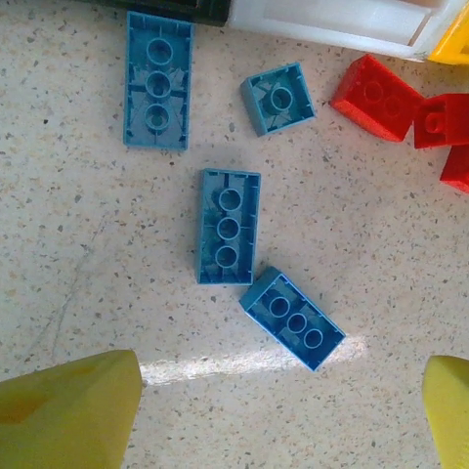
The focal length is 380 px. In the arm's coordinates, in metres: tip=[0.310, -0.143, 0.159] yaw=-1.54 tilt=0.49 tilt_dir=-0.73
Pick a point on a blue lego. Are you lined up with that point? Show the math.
Blue lego: pixel (274, 302)
Going straight down, the gripper lands at: (202, 266)
Gap right in the picture ≈ 0.043 m
Gap up in the picture ≈ -0.026 m
Picture right, in the arm's axes = (cos(yaw), sin(yaw)) = (cos(-1.54), sin(-1.54)) = (0.031, -1.000)
Picture up, in the arm's axes = (-sin(yaw), cos(yaw)) = (1.000, 0.031)
Move = gap right * picture right + gap up * picture up = 0.043 * (0.031, -1.000) + (-0.026) * (1.000, 0.031) = (-0.025, -0.044) m
Target = tip + move = (0.310, -0.143) + (-0.025, -0.044) = (0.285, -0.187) m
Distance to move = sqrt((-0.025)^2 + (-0.044)^2) = 0.051 m
Lined up (within 0.02 m)? 0.051 >= 0.02, so no
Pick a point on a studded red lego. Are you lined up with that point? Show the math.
Studded red lego: pixel (456, 175)
Going straight down, the gripper lands at: (202, 266)
Gap right in the picture ≈ 0.175 m
Gap up in the picture ≈ 0.053 m
Picture right, in the arm's axes = (cos(yaw), sin(yaw)) = (cos(-1.54), sin(-1.54)) = (0.031, -1.000)
Picture up, in the arm's axes = (-sin(yaw), cos(yaw)) = (1.000, 0.031)
Move = gap right * picture right + gap up * picture up = 0.175 * (0.031, -1.000) + 0.053 * (1.000, 0.031) = (0.058, -0.173) m
Target = tip + move = (0.310, -0.143) + (0.058, -0.173) = (0.368, -0.316) m
Distance to move = sqrt(0.058^2 + (-0.173)^2) = 0.182 m
Lined up (within 0.02 m)? 0.182 >= 0.02, so no
